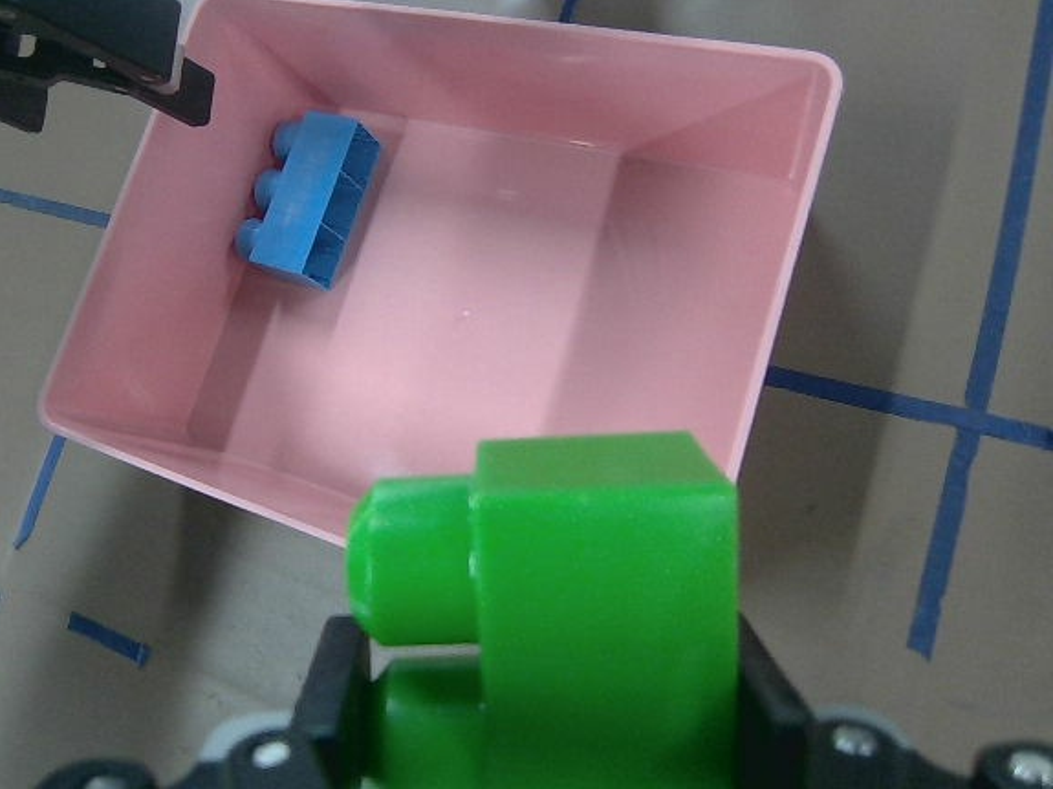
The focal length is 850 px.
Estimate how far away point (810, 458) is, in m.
0.396
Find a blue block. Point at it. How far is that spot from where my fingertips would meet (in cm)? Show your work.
Where the fingertips would meet: at (533, 656), depth ≈ 16.0 cm
Blue block: at (310, 202), depth ≈ 47.6 cm
Forward = object depth − fingertip depth = 47.6 − 16.0 = 31.6 cm
Right of the fingertips ≈ -10.1 cm
Down from the fingertips ≈ -14.0 cm
Straight-line distance = √(forward² + right² + down²) = √(31.6² + (-10.1)² + (-14.0)²) = 36.0 cm
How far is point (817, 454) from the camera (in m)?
0.395
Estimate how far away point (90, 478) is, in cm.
52.3
